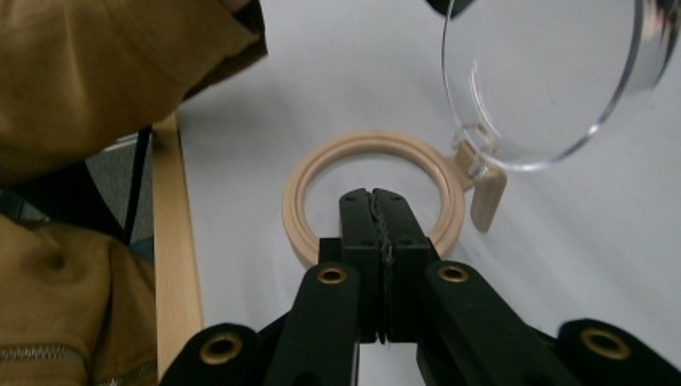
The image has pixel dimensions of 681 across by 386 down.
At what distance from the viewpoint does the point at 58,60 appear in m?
0.228

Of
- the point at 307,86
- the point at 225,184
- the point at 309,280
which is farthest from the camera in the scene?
the point at 307,86

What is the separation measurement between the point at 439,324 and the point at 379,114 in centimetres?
26.4

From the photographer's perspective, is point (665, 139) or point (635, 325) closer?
point (635, 325)

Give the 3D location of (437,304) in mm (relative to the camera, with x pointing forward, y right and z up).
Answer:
(63, 18, -20)

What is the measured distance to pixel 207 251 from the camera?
0.813 feet

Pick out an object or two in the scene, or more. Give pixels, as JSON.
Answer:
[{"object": "tan ring", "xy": [453, 211]}]

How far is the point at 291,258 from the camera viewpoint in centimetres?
24.0

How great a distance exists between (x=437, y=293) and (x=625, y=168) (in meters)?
0.273

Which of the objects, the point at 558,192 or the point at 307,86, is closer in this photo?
the point at 558,192

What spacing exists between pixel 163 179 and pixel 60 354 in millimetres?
138

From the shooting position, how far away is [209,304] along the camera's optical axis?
0.226 meters

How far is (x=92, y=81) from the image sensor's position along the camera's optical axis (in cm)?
23.2

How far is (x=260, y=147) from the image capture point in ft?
0.987

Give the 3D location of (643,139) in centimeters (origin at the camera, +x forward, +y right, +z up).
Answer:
(26.8, 23.5, 4.1)

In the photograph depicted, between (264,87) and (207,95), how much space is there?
5.7 cm

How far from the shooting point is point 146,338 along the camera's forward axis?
0.257 meters

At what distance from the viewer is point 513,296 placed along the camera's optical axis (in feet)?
0.691
